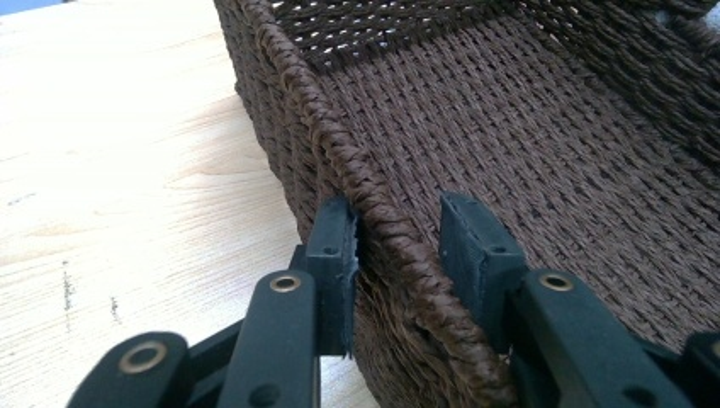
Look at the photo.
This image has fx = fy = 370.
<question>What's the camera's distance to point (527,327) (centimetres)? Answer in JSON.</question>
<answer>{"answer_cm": 6.6}</answer>
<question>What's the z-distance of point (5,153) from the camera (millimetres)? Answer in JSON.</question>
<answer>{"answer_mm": 235}</answer>
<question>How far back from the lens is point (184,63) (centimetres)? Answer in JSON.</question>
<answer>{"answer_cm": 28.7}</answer>
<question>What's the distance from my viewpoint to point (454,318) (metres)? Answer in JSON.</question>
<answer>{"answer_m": 0.071}</answer>
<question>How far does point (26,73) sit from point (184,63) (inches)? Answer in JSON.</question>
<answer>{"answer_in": 4.5}</answer>
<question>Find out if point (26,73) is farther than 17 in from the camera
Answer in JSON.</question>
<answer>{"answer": false}</answer>
